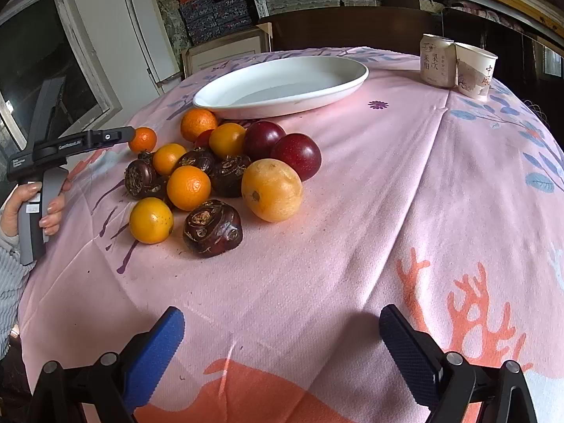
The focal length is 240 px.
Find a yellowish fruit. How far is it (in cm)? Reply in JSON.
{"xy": [271, 185], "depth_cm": 14.1}
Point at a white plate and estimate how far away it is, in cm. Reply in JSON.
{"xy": [293, 84], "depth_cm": 32.4}
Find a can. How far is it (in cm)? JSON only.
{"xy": [437, 70], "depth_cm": 25.2}
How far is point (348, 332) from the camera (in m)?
0.110
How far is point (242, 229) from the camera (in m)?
0.171
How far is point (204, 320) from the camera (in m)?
0.127
